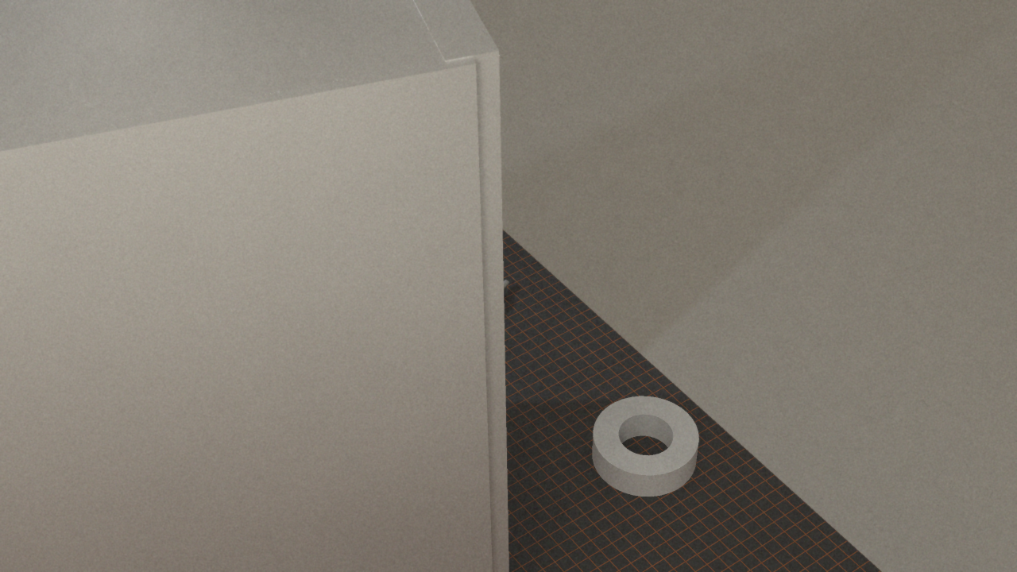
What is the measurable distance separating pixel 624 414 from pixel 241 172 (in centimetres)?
47.3

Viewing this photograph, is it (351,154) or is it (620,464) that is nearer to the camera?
(351,154)

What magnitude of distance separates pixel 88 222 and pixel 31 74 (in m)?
0.045

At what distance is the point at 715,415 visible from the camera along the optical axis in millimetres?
2116

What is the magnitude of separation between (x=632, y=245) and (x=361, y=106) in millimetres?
2054

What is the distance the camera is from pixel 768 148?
8.606 ft

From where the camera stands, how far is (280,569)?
496 mm

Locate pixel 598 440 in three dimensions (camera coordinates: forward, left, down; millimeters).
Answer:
(803, -53, 90)

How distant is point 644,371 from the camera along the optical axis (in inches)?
34.28

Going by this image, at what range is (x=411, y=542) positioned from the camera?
20.07 inches

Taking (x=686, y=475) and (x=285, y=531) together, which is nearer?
(x=285, y=531)

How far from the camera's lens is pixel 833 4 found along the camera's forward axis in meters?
3.009

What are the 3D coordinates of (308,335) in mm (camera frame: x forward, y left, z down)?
(427, 62, 15)

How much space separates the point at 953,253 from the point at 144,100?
220.2 centimetres

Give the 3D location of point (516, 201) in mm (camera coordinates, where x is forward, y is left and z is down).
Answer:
(2512, -14, -155)

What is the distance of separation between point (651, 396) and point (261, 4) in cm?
47.6

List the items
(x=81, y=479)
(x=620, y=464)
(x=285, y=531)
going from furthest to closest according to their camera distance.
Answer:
(x=620, y=464), (x=285, y=531), (x=81, y=479)

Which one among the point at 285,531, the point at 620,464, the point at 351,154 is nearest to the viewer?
the point at 351,154

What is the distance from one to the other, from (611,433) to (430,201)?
0.423 metres

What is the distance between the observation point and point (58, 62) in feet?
1.258

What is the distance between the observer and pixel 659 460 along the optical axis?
2.596ft

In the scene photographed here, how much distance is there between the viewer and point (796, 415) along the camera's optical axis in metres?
2.114
